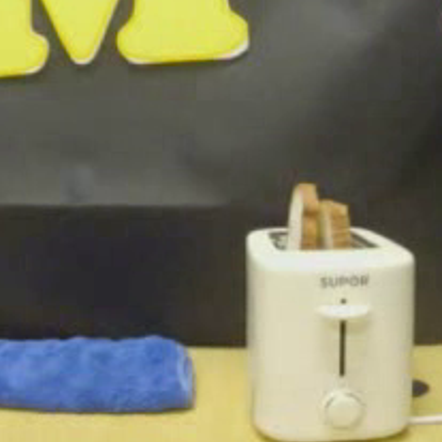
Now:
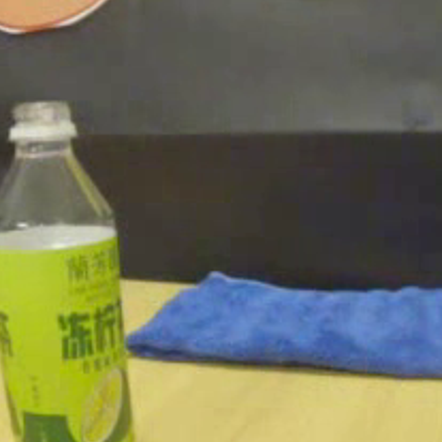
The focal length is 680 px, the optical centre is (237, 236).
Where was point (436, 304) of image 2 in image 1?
[91, 351]
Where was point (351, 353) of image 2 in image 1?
[3, 392]
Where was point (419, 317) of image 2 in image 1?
[70, 362]
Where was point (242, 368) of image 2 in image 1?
out of view
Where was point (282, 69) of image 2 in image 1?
out of view
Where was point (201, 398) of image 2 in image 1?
out of view
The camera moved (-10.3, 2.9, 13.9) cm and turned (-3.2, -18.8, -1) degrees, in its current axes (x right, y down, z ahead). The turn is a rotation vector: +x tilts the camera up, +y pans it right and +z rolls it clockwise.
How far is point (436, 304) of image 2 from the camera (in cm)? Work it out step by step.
Match in image 1: (91, 351)
Lens distortion: too large to triangulate
Estimated depth ≈ 59.2 cm
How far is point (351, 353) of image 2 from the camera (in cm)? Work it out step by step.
Match in image 1: (3, 392)
Lens distortion: too large to triangulate
Estimated depth ≈ 49.9 cm
